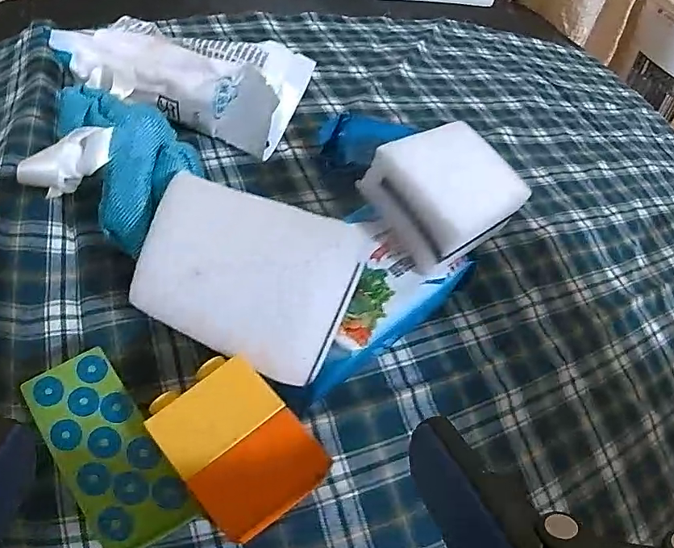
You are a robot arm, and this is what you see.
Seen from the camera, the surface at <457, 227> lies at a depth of 6.3 inches.
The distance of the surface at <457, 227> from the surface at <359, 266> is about 1.8 inches.
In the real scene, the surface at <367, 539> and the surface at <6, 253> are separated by 6.4 inches, point to point.
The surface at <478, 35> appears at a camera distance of 16.8 inches.
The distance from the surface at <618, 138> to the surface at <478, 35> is 6.4 inches.
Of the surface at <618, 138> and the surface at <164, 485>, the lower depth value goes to the surface at <164, 485>.
